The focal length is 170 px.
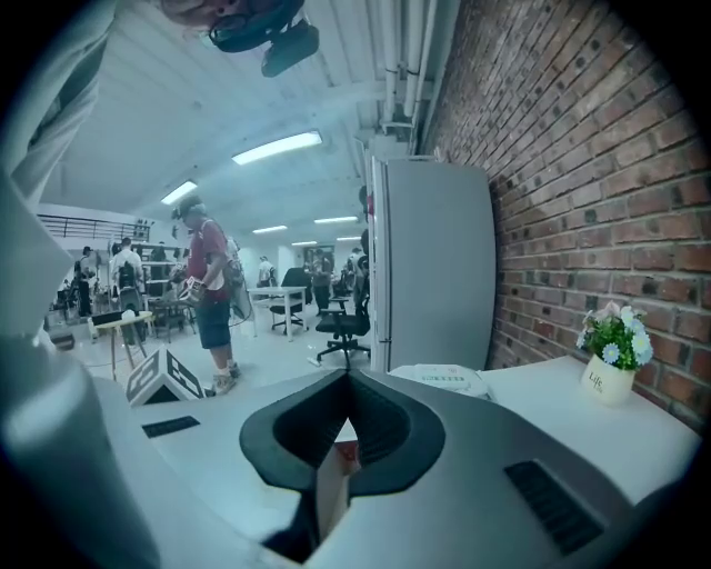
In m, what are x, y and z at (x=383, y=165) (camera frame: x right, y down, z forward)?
(0.131, -0.540, 0.652)

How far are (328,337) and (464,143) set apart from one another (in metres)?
2.596

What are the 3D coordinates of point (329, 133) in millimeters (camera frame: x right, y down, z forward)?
(-312, -1886, 1657)

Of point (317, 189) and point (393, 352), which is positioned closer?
point (393, 352)

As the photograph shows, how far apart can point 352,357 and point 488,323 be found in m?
1.532

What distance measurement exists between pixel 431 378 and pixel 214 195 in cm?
422.8

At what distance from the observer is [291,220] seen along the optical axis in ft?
11.293

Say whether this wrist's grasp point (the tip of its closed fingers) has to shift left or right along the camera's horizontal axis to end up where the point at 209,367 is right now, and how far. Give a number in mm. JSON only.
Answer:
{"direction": "left", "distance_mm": 1595}

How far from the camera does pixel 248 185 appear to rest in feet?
8.402

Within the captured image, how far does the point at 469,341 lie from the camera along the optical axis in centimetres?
65.3

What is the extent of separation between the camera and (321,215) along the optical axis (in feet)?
11.497

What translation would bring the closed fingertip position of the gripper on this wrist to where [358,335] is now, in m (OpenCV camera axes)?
(0.047, 0.468, 1.610)

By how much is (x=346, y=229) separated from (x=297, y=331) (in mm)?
2322

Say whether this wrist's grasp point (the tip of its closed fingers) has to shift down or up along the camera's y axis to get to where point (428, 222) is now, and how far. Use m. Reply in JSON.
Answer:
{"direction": "up", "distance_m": 0.316}

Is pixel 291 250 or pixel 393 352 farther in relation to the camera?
pixel 291 250

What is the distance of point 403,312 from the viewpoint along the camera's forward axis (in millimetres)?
689

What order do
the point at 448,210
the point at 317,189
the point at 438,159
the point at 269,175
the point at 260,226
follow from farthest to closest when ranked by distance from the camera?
the point at 260,226
the point at 317,189
the point at 269,175
the point at 438,159
the point at 448,210

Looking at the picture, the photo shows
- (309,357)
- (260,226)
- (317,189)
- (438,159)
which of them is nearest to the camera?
(438,159)

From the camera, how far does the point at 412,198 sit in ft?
2.124

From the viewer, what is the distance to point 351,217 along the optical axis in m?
3.552

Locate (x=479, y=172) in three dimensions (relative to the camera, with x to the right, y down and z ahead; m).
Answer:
(0.582, -0.526, 0.587)

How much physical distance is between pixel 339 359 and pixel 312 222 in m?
2.891

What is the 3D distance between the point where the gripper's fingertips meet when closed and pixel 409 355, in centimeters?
69.1

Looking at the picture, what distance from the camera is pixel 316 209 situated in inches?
135.35

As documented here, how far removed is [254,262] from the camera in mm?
3485

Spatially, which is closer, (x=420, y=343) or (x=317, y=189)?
(x=420, y=343)

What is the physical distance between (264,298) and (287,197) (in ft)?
7.085
